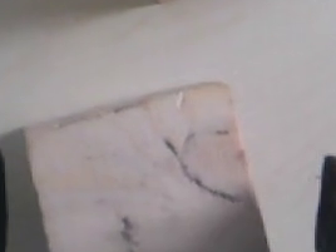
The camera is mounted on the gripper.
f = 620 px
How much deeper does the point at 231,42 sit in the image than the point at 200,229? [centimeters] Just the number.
4.0
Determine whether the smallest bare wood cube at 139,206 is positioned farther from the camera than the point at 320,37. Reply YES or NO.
NO
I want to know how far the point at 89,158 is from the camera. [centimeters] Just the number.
11.5
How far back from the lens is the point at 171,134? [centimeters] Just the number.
11.8
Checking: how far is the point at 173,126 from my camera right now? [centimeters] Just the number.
11.8
